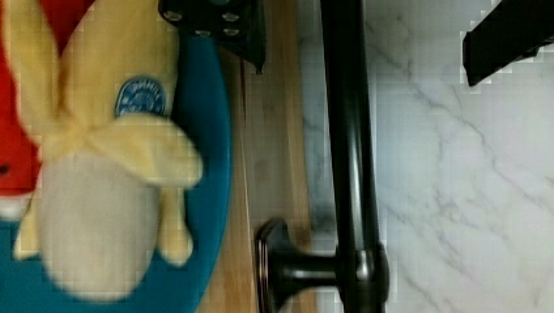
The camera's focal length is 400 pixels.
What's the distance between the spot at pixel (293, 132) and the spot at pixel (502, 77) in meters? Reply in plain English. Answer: They're about 0.142 m apart.
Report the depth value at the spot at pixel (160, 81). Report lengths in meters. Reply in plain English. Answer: It's about 0.155 m away.
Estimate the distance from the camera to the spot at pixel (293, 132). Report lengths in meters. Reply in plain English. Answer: Maybe 0.283 m.
